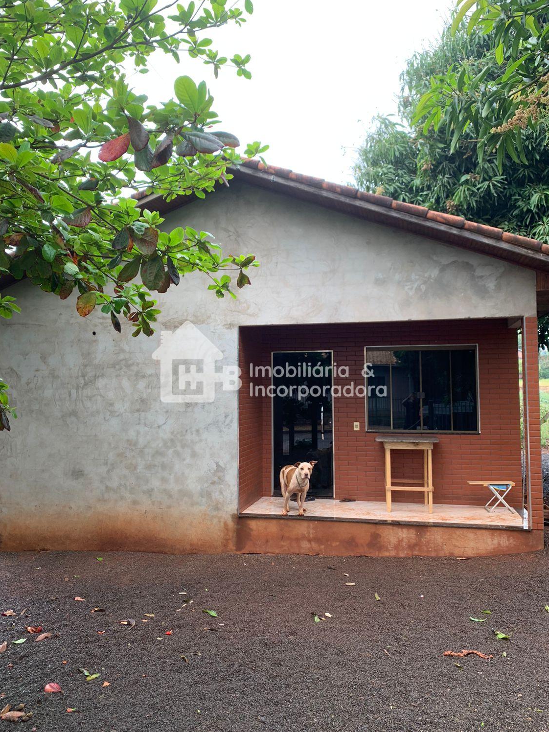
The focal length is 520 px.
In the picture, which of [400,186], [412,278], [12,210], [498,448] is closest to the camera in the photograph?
[12,210]

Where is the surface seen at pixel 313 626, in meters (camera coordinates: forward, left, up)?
(4.74, -0.35, -2.36)

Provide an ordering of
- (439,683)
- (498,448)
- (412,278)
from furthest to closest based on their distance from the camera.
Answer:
(498,448) → (412,278) → (439,683)

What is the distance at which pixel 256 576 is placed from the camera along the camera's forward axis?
6.00 meters

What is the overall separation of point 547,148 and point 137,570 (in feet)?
31.4

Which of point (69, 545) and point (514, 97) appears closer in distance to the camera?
point (514, 97)

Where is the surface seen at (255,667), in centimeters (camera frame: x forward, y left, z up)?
(399, 14, -230)

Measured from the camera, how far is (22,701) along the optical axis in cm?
358

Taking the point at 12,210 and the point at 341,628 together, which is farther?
the point at 341,628

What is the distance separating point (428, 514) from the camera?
7.00 meters

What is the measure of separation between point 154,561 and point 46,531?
179cm

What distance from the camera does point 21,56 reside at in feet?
8.99

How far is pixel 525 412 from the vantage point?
5.97 m

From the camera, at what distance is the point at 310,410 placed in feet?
27.3

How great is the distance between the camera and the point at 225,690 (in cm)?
366

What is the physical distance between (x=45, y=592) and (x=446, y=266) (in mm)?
5911

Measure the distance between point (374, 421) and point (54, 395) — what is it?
4.75 m

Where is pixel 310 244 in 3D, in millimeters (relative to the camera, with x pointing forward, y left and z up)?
(6644, -466, 1553)

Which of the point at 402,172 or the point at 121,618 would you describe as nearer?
the point at 121,618

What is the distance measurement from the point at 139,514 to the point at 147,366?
199 centimetres

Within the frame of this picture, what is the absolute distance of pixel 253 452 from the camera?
777cm

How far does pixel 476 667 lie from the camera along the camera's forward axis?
395cm

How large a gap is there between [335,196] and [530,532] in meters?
4.58
